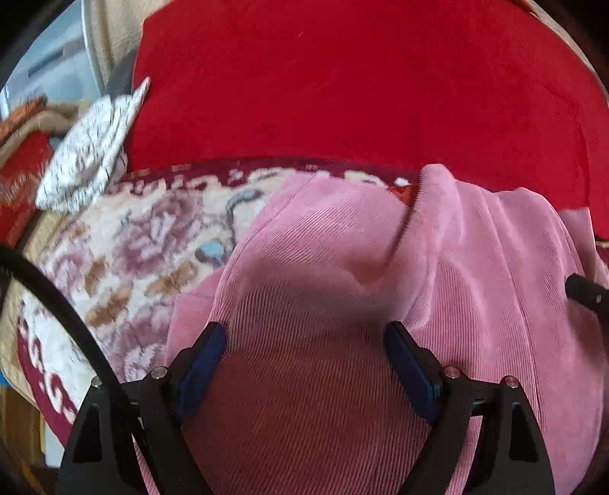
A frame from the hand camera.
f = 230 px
Need to know if pixel (234,332) is further from the camera than pixel (396,382). Answer in JSON.
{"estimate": true}
Next: pixel (137,329) or pixel (275,451), which is closer to the camera? Answer in JSON.
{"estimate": "pixel (275,451)"}
in the picture how much farther away pixel (254,83) is than pixel (129,378)
(in centimetres) No need to be exact. Answer in JSON.
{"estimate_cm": 17}
depth of pixel (318,394)
(in centimetres) No need to be exact. Answer in JSON.
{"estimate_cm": 10}
Please determine how far apart pixel (254,83) and pixel (396,382) are. (in centimetres) No need to be exact. Answer in JSON.
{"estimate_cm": 42}
